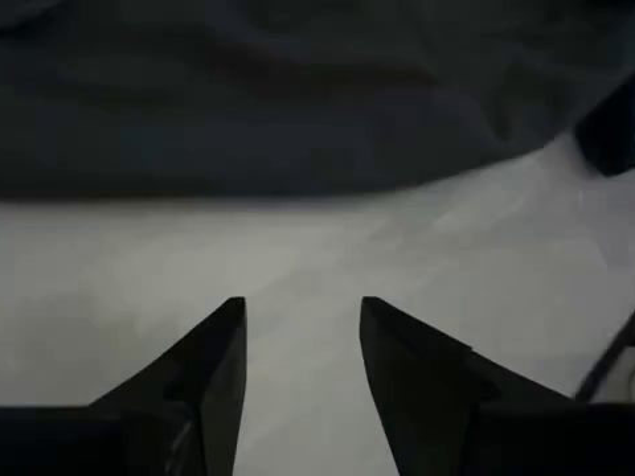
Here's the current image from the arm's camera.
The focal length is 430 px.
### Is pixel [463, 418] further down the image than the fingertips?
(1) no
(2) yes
2

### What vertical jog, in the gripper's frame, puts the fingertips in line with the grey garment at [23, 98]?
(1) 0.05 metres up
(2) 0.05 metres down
1

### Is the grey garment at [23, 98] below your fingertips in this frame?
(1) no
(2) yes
1

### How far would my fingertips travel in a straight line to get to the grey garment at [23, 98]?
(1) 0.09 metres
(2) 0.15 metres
2

